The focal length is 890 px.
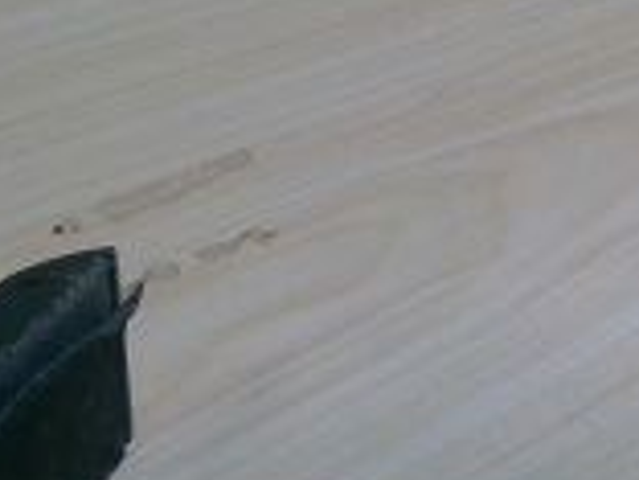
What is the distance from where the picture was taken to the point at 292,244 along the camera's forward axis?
0.205m

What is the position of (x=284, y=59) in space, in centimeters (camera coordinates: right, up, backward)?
(-0.9, 5.1, -25.1)

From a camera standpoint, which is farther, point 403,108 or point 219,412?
point 403,108

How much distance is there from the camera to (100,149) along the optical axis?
22.7 centimetres

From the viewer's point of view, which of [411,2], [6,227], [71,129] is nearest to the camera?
[6,227]

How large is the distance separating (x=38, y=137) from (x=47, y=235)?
0.113 feet

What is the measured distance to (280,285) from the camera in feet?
0.647

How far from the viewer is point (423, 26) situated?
0.860 feet

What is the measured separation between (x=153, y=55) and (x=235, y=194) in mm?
61

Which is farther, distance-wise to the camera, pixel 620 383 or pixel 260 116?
pixel 260 116

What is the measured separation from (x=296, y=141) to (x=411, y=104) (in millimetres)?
34

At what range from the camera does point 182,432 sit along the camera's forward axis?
0.569ft

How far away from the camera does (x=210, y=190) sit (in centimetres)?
21.7

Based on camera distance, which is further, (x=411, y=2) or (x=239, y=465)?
(x=411, y=2)

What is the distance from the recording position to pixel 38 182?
0.721ft

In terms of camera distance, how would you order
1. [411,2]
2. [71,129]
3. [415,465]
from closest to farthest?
[415,465] < [71,129] < [411,2]

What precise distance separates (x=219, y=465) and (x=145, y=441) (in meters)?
0.015

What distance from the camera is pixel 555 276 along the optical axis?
0.647 ft

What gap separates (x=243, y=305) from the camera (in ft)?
0.636

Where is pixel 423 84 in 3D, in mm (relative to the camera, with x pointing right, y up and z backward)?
(29, 43, -243)

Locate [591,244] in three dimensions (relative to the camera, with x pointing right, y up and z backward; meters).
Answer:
(0.064, -0.001, -0.203)

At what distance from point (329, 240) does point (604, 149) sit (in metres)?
0.077

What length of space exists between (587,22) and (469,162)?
0.246 feet
